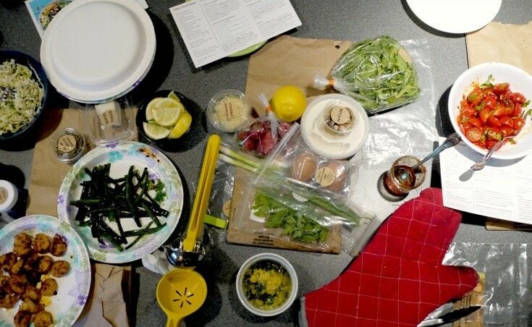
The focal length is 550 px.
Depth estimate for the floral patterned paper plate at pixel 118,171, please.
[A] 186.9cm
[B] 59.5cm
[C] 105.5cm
C
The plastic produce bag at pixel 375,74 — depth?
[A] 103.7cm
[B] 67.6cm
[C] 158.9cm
A
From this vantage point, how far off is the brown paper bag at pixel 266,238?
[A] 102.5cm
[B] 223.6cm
A
